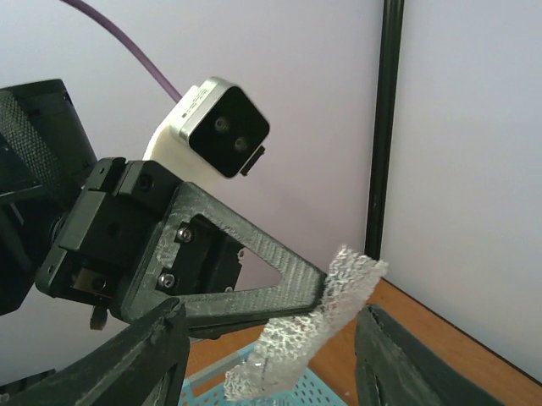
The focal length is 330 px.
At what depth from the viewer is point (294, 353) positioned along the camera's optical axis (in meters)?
0.120

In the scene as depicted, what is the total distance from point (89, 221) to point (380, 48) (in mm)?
723

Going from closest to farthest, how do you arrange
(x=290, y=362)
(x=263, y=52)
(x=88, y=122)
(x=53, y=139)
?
1. (x=290, y=362)
2. (x=53, y=139)
3. (x=88, y=122)
4. (x=263, y=52)

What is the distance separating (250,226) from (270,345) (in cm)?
4.7

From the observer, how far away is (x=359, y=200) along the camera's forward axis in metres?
0.810

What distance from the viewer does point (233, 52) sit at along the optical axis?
562 mm

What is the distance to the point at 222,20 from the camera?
1.761ft

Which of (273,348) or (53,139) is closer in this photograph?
(273,348)

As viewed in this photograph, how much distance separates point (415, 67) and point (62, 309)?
0.802 meters

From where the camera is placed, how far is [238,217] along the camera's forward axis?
0.143 m

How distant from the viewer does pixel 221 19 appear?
1.757 ft

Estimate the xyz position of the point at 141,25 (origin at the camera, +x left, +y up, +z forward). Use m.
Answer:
(0.192, 0.260, 0.486)

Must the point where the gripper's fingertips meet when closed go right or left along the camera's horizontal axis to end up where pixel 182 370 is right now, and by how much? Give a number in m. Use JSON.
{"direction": "left", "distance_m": 0.026}

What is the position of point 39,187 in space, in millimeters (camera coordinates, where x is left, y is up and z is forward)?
(129, 8, 183)

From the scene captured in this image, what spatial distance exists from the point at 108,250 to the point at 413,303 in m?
0.746

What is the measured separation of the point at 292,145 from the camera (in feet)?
2.222

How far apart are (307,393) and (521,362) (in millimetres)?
403

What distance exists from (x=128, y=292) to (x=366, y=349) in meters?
0.104

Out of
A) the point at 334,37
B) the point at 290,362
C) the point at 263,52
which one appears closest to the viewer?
the point at 290,362

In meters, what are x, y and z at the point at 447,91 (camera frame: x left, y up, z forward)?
(-0.329, 0.204, 0.611)

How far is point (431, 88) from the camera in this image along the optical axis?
2.098 feet

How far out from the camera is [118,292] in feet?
0.479

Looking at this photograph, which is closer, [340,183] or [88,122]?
[88,122]

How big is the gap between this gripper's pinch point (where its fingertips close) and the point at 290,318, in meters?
0.033

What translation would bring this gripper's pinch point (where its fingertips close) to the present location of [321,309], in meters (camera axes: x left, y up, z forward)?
(-0.017, -0.008, 0.027)

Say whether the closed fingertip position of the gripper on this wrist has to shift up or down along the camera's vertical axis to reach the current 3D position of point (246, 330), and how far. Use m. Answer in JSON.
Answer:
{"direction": "down", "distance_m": 0.226}

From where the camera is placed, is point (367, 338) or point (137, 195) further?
point (137, 195)
